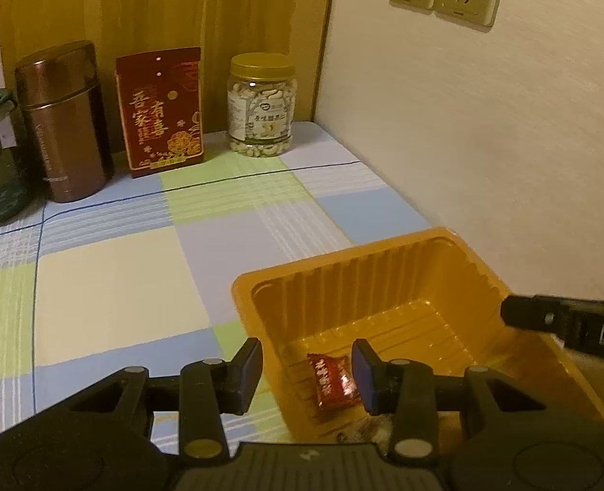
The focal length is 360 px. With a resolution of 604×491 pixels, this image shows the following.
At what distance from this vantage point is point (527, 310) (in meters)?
0.168

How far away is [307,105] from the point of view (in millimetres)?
612

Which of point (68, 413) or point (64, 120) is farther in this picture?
point (64, 120)

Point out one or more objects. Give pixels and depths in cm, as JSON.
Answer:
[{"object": "tray", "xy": [366, 262], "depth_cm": 28.5}]

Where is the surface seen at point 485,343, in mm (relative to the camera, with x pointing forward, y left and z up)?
(280, -162, -86)

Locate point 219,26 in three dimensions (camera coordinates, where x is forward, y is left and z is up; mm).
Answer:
(448, 121, 322)

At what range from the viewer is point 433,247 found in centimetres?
31.5

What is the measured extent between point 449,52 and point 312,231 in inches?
10.34

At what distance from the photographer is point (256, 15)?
1.515ft

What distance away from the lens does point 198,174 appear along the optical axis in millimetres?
466

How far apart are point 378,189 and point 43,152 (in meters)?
0.447

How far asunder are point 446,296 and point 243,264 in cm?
19.9

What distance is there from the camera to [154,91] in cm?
38.5

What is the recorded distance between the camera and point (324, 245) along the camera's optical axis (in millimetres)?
387

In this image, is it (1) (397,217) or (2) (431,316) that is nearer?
(2) (431,316)

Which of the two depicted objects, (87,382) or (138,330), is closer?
(87,382)

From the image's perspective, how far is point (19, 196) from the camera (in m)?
0.360

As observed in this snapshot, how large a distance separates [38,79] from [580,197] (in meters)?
0.576
